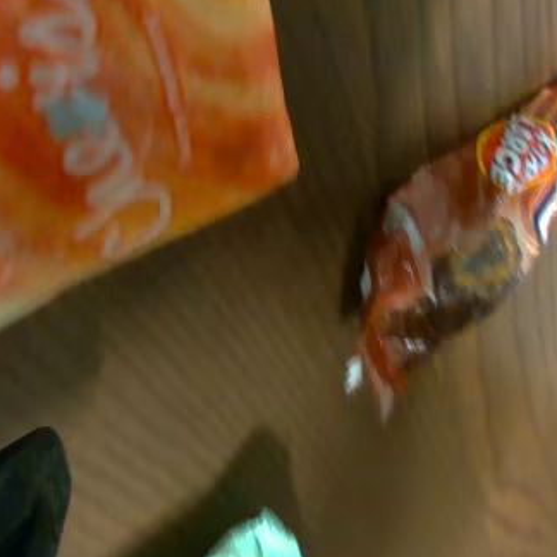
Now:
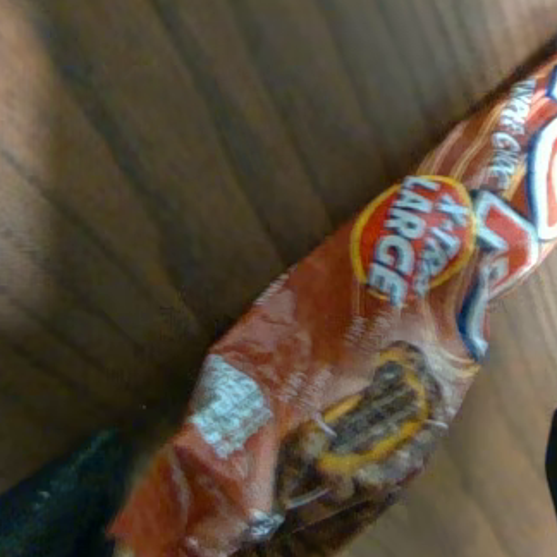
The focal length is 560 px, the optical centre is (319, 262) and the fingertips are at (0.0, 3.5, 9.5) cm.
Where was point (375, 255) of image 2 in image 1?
[495, 160]
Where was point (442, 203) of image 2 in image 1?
[539, 135]
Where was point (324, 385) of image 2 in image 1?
[457, 234]
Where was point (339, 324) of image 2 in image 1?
[467, 199]
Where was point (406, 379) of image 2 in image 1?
[506, 241]
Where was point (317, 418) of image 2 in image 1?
[456, 250]
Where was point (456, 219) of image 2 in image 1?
[547, 147]
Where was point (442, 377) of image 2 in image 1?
[523, 248]
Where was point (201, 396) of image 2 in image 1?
[389, 218]
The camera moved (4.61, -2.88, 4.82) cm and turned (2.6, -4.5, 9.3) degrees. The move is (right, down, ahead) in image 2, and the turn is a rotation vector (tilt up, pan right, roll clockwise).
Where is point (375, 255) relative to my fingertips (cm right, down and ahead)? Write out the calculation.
Same point in image 1: (495, 160)
Lens distortion: small
With the camera's turn undone = (495, 160) rotated by (-2.6, 4.5, -9.3) degrees = (525, 152)
Parallax in x = 525 - 375 = 150 px
Pixels from centre = 525 - 319 = 206 px
Depth = (focal length * move right - pixels from centre * move ahead) / parallax = (560 * 4.61 - 206 * 4.82) / 150 = (2581.6 - 992.92) / 150 = 1588.68 / 150 = 10.6 cm
Right of the camera = (x - centre x) * depth / focal length = (375 - 319) * 10.6 / 560 = 1.1 cm
Down from the camera = (y - centre y) * depth / focal length = (255 - 262) * 10.6 / 560 = -0.1 cm
From the fingertips = (right, down, depth) - fingertips = (1.1, -0.1, 10.6) - (0.0, 3.5, 9.5) = (1.1, -3.6, 1.1) cm
Between the fingers? no
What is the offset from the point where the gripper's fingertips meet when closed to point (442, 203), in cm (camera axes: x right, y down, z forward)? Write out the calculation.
Same point in image 1: (539, 135)
Lens distortion: small
With the camera's turn undone = (539, 135) rotated by (-2.6, 4.5, -9.3) degrees = (566, 120)
Parallax in x = 566 - 442 = 124 px
Pixels from centre = 566 - 319 = 247 px
Depth = (focal length * move right - pixels from centre * move ahead) / parallax = (560 * 4.61 - 247 * 4.82) / 124 = (2581.6 - 1190.54) / 124 = 1391.06 / 124 = 11.2 cm
Right of the camera = (x - centre x) * depth / focal length = (442 - 319) * 11.2 / 560 = 2.5 cm
Down from the camera = (y - centre y) * depth / focal length = (203 - 262) * 11.2 / 560 = -1.2 cm
From the fingertips = (right, down, depth) - fingertips = (2.5, -1.2, 11.2) - (0.0, 3.5, 9.5) = (2.5, -4.7, 1.7) cm
Between the fingers? no
